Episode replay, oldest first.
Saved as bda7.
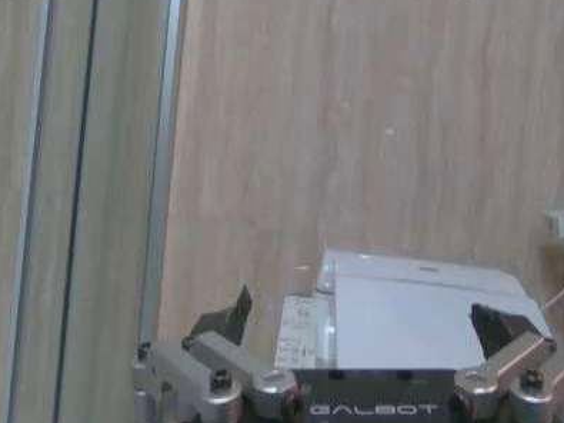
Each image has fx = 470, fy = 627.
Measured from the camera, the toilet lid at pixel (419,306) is 0.75 m away.
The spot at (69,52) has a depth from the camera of 0.70 m.
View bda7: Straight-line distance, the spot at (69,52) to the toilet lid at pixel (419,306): 0.61 m.
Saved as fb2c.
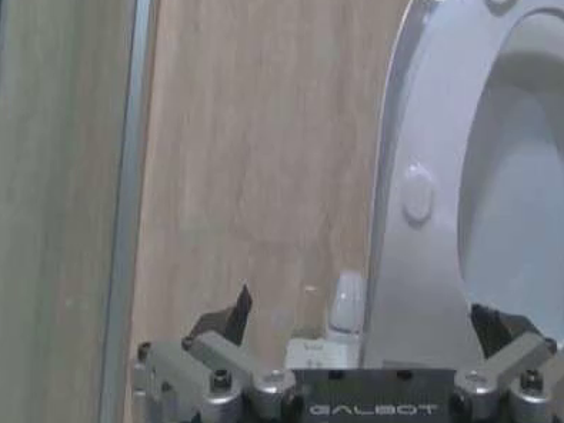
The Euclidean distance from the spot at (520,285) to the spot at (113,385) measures 0.66 m.
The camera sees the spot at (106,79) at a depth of 0.79 m.
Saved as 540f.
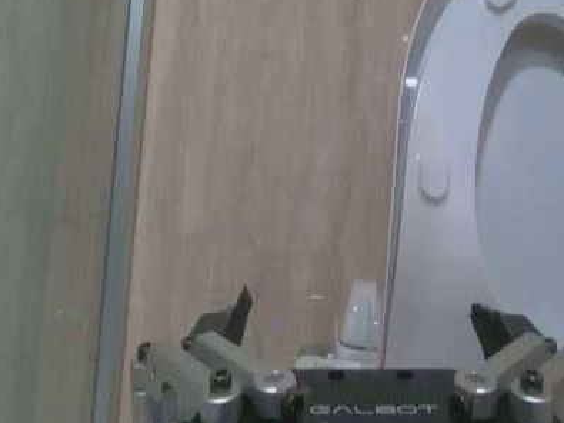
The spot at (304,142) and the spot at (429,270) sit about 0.36 m from each other.
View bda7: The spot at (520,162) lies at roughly 1.06 m from the camera.
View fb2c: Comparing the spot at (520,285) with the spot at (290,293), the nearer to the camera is the spot at (520,285).
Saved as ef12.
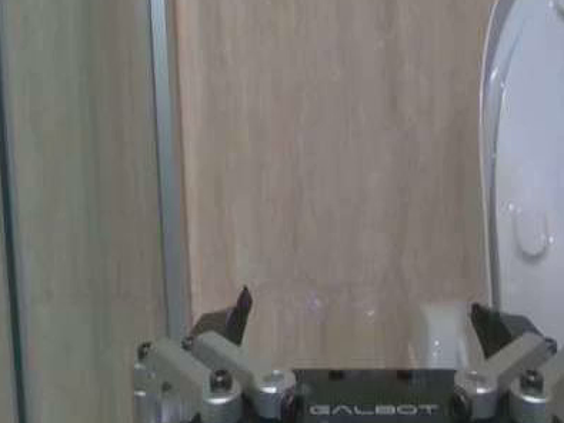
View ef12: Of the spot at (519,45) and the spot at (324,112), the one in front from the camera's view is the spot at (519,45).
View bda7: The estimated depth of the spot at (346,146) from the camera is 1.09 m.
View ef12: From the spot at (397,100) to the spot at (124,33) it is 0.43 m.
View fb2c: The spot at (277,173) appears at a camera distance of 0.85 m.
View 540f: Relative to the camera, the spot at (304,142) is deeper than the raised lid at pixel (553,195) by 0.26 m.
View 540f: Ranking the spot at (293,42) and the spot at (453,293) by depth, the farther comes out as the spot at (293,42).
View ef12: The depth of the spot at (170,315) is 0.76 m.
